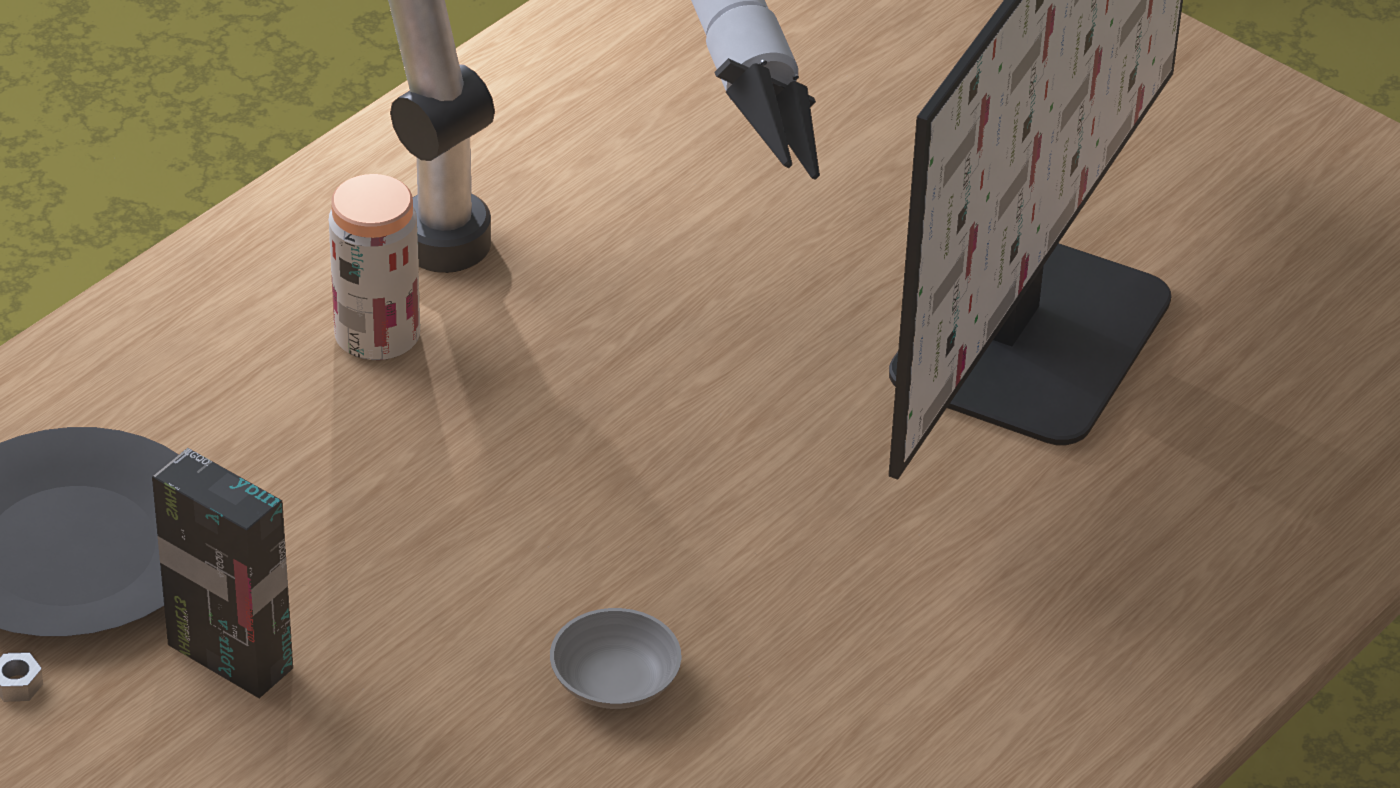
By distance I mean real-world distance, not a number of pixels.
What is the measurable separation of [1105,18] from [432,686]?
2.409 feet

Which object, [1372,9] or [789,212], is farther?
[1372,9]

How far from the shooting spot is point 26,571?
2978 millimetres

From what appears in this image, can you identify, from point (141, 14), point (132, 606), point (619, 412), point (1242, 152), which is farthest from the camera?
point (141, 14)

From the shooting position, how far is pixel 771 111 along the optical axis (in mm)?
2880

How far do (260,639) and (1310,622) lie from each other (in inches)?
30.73

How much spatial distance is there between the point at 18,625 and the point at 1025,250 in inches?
32.22

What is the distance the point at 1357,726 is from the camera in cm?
385.5

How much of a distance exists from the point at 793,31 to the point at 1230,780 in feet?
2.828

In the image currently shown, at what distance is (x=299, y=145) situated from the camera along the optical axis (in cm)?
446.8

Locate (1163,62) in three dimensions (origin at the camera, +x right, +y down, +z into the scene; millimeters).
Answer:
(383, -274, 3289)

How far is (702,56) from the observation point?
3.466m

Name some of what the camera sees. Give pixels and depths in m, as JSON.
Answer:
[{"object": "plate", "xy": [78, 530], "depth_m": 3.012}, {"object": "nut", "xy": [23, 684], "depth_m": 2.876}]

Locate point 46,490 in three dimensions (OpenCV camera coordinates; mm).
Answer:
(-499, 74, 3043)

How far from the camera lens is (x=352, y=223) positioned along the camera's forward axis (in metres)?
3.070

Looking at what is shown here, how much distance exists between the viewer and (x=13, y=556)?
2.990 metres

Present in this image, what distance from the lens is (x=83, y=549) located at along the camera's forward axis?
299.7 cm

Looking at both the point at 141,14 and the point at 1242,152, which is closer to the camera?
the point at 1242,152
